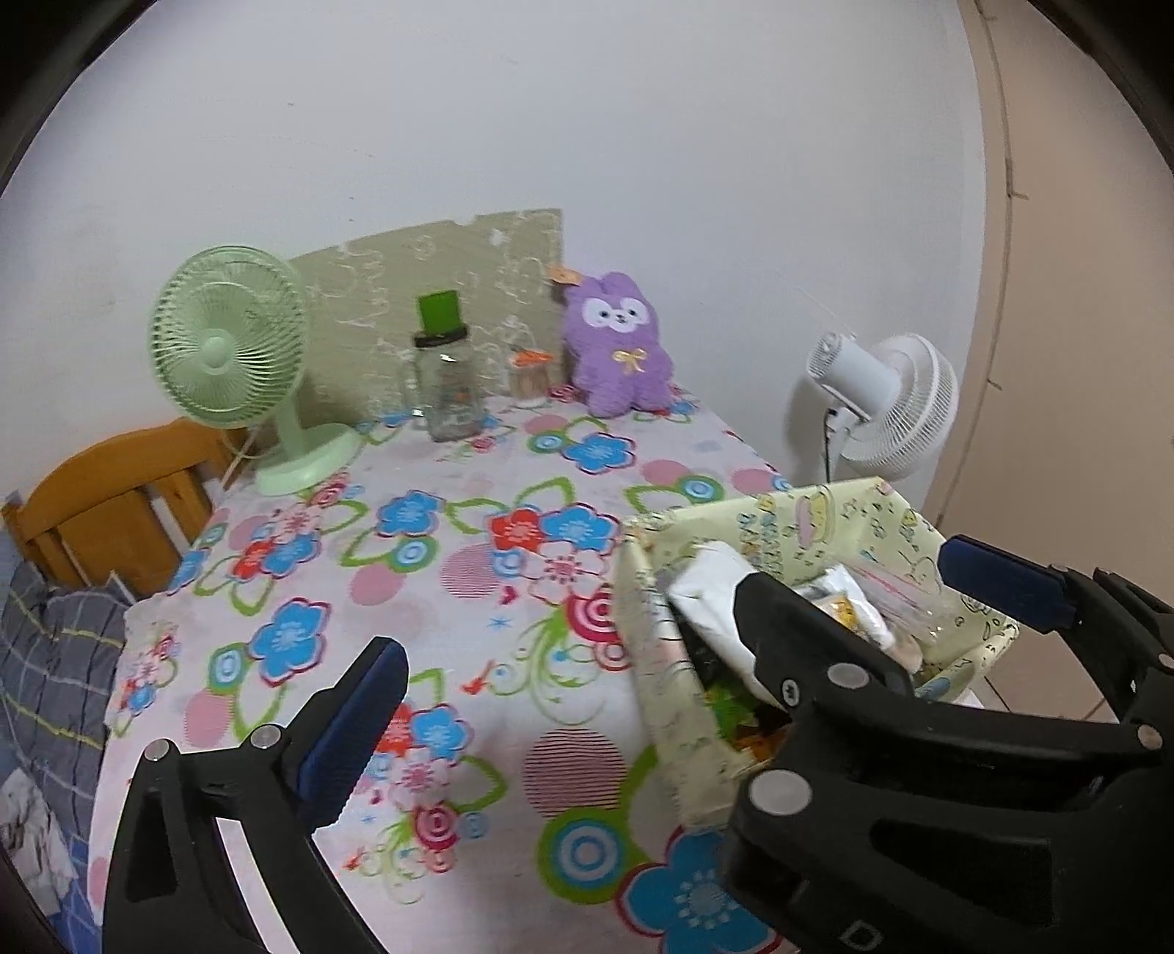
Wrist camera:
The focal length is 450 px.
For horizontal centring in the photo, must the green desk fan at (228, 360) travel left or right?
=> right
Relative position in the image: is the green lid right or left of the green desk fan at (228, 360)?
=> right
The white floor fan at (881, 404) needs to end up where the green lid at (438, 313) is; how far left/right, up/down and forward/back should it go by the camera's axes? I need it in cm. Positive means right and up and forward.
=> -67.5, 5.1, -16.4
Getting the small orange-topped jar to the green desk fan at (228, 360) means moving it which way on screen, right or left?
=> left
